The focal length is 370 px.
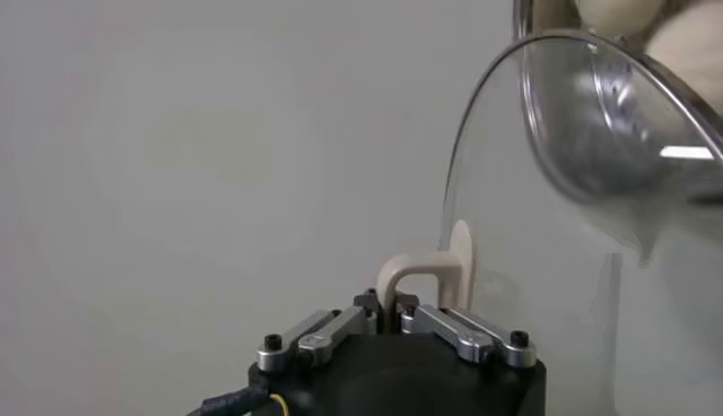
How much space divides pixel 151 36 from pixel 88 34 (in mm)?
102

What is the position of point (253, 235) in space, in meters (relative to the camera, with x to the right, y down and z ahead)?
(-0.186, 0.040, 0.621)

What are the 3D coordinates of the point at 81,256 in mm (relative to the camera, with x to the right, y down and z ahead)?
(-502, 79, 650)

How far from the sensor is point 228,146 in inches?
23.26

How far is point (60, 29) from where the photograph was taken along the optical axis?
0.57m

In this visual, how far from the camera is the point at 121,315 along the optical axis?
0.67 m

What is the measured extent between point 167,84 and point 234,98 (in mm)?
108

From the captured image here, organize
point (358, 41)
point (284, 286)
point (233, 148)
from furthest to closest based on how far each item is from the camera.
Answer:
point (284, 286), point (233, 148), point (358, 41)

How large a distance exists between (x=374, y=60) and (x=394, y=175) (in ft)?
0.57

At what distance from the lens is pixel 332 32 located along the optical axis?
0.54 m

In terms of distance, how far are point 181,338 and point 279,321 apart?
7.50 inches

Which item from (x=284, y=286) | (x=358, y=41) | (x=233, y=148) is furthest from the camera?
(x=284, y=286)

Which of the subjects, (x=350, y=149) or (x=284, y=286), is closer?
(x=350, y=149)

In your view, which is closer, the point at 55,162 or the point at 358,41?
the point at 358,41

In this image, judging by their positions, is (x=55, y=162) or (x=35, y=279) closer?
(x=55, y=162)

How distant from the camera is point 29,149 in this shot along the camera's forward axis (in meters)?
0.61

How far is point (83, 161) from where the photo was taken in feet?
2.01

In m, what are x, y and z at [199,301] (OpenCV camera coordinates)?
(-0.293, 0.159, 0.654)

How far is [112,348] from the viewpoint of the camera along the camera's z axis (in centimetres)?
68.8

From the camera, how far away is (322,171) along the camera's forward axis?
0.59 m

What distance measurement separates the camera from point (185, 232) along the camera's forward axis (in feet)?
2.06

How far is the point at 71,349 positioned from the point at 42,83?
48.0 cm

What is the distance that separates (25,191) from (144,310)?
11.10 inches
